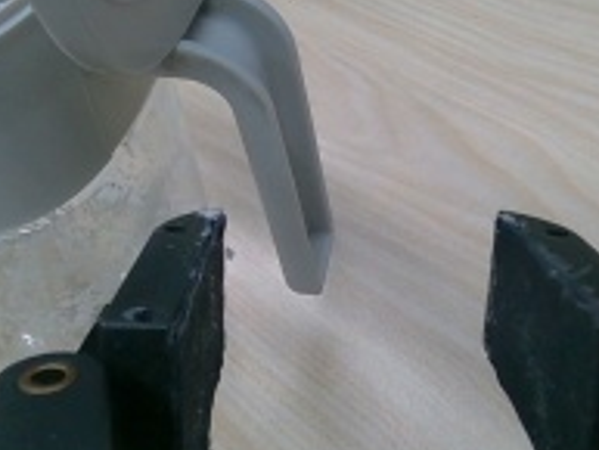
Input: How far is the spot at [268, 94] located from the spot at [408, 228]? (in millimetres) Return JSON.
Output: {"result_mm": 92}
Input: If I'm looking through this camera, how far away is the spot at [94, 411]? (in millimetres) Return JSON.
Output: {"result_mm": 63}
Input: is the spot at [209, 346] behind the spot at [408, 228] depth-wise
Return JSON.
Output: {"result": false}
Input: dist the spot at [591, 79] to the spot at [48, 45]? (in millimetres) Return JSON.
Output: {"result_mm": 197}
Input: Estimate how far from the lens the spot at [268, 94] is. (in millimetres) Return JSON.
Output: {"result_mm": 120}
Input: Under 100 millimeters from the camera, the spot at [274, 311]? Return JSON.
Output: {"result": false}
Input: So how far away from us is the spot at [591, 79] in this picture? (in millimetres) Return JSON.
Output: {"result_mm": 238}
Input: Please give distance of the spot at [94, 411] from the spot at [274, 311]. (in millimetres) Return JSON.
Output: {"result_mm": 123}
